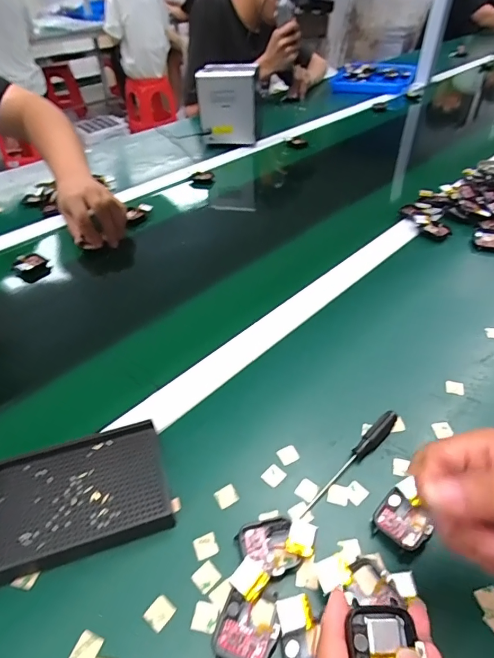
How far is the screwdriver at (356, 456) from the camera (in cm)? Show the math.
Edge pixels: (395, 413), (299, 518)
Physical size parallel to the image plane ≈ 12.4 cm
Size in pixels = √((395 − 299)² + (518 − 413)²) = 142 px
Focal length ≈ 410 px
Distance = focal length × physical size / size in pixels = 410 × 12.4 / 142 = 35.8 cm
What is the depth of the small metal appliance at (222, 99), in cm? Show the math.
Edge pixels: (226, 64), (226, 145)
Physical size parallel to the image plane ≈ 18.8 cm
Size in pixels = 145 − 64 = 81 px
Distance = focal length × physical size / size in pixels = 410 × 18.8 / 81 = 95.2 cm
